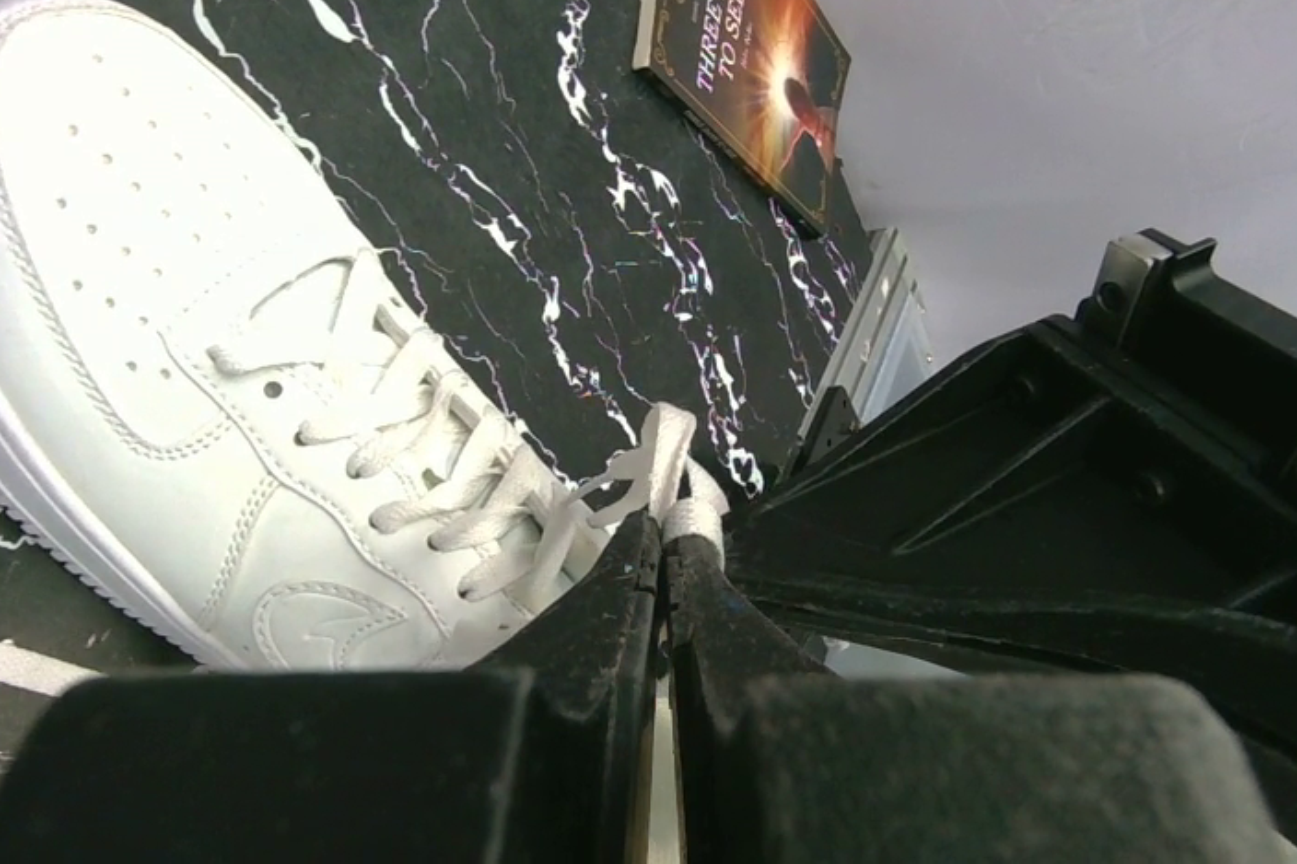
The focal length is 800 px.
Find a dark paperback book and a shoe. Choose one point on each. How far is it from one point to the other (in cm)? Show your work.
Dark paperback book: pixel (737, 48), depth ≈ 47.8 cm
Shoe: pixel (196, 395), depth ≈ 17.8 cm
Offset in the image plane ≈ 26.6 cm
Depth offset = 47.8 - 17.8 = 30.0 cm
Total distance = √(offset in the image plane² + depth offset²) = √(26.6² + 30.0²) = 40.1 cm
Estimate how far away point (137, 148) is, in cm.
17.4
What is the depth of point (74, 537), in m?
0.188
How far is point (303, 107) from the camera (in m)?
0.265
